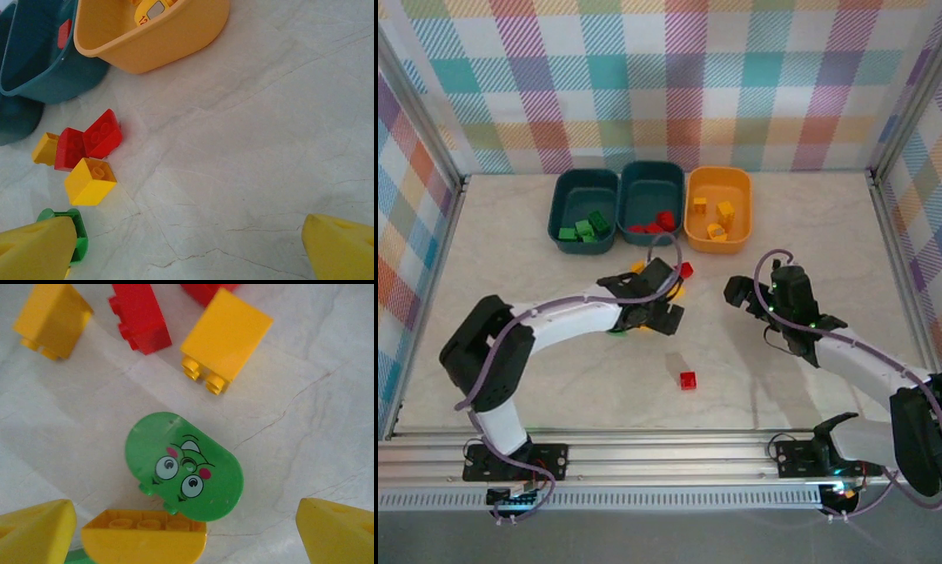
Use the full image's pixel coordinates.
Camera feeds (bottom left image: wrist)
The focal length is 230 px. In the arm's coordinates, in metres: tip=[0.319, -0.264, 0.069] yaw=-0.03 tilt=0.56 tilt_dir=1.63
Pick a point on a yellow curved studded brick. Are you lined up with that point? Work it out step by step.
Yellow curved studded brick: pixel (143, 540)
Where the gripper would land: (187, 501)
Offset right in the picture ≈ -0.021 m
Offset up in the picture ≈ -0.020 m
Picture right, in the arm's axes = (cos(yaw), sin(yaw)) = (cos(-0.03), sin(-0.03)) = (1.000, -0.030)
Picture up, in the arm's axes = (-sin(yaw), cos(yaw)) = (0.030, 1.000)
Move = offset right × picture right + offset up × picture up = -0.021 × (1.000, -0.030) + (-0.020) × (0.030, 1.000) = (-0.022, -0.019) m
Target = tip + move = (0.319, -0.264) + (-0.022, -0.019) = (0.297, -0.283) m
Length of the move = √((-0.022)² + (-0.019)²) = 0.029 m
Lined up (within 0.02 m)? 0.029 ≥ 0.02, so no
